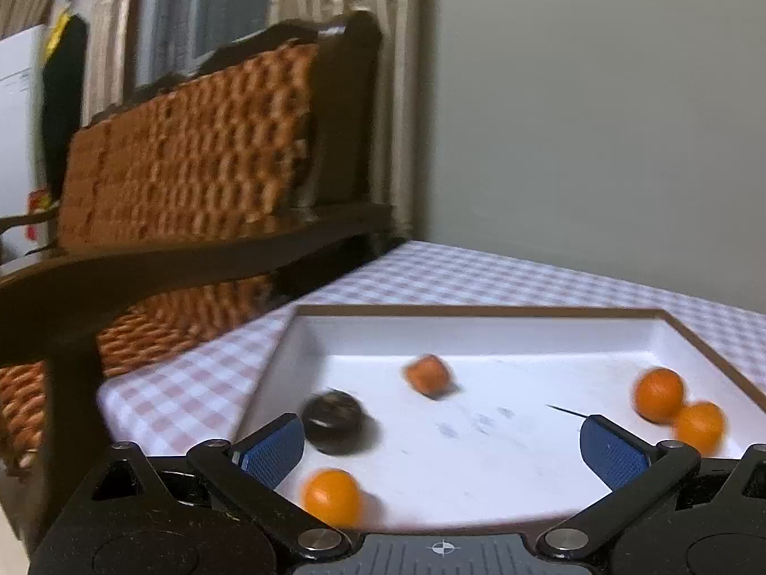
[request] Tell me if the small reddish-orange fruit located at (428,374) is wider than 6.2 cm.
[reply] No
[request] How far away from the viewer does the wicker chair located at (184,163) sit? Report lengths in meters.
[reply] 0.689 m
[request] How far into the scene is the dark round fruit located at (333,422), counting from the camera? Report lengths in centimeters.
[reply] 22.8 cm
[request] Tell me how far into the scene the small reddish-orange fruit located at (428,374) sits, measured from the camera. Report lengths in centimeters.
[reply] 28.5 cm
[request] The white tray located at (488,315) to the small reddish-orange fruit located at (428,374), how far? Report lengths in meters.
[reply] 0.083 m
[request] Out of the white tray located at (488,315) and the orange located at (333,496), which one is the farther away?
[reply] The white tray
